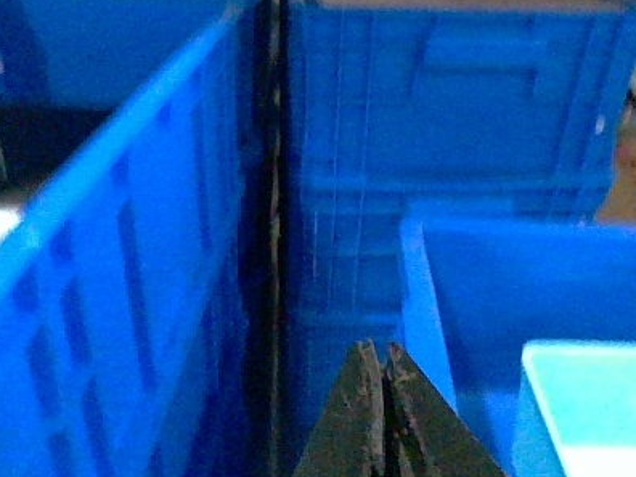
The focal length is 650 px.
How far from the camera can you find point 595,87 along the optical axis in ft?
1.97

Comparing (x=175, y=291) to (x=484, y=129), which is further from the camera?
(x=484, y=129)

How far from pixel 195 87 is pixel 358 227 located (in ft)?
0.92

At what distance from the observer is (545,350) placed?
0.48m

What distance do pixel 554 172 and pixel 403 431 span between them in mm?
607

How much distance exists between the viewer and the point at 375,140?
604 mm

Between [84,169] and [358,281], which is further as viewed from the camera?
[358,281]

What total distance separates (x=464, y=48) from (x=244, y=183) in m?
0.23

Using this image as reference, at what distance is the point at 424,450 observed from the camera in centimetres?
7.7

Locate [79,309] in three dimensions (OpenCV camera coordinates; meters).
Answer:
(-0.095, 0.028, 0.260)

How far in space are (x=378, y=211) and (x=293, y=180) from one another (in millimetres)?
88

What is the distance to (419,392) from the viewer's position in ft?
0.28

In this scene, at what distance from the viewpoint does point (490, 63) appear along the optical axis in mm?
561

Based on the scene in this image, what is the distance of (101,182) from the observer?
0.862 feet

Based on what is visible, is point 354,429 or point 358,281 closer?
point 354,429

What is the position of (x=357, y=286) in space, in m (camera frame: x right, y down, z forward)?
(0.041, 0.050, 0.683)

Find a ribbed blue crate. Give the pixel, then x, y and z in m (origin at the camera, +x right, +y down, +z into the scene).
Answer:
(77, 355), at (-0.097, 0.047, 0.264)

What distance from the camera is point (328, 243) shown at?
650 mm
